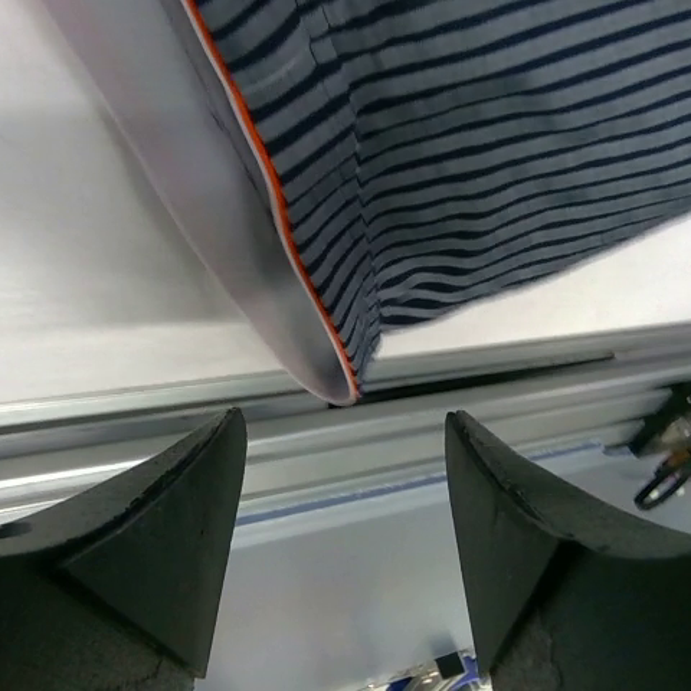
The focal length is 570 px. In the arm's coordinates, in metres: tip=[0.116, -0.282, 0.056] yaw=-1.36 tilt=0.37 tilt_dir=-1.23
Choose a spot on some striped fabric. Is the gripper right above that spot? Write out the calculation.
Striped fabric: pixel (462, 147)
Spot straight below the gripper: (302, 313)
Error right in the image ≈ 0.044 m
Error up in the image ≈ 0.051 m
Image right, in the arm's axes = (cos(yaw), sin(yaw)) = (cos(-1.36), sin(-1.36)) = (0.209, -0.978)
Image up, in the arm's axes = (-sin(yaw), cos(yaw)) = (0.978, 0.209)
Move = error right × image right + error up × image up = 0.044 × (0.209, -0.978) + 0.051 × (0.978, 0.209) = (0.059, -0.032) m
New position = tip + move = (0.116, -0.282) + (0.059, -0.032) = (0.175, -0.314) m
Length of the move = √(0.059² + (-0.032)²) = 0.067 m
Lined up (within 0.02 m)? 0.067 ≥ 0.02, so no
